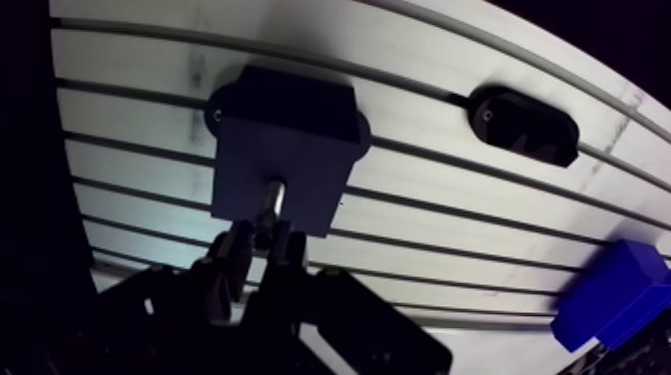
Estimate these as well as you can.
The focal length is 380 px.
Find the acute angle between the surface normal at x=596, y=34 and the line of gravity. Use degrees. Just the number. 0
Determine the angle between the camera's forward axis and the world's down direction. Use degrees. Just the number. 40
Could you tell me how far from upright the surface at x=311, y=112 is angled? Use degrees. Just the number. 1
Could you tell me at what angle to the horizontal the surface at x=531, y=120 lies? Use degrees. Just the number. 75
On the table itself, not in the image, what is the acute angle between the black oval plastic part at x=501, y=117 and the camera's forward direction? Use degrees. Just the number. 86
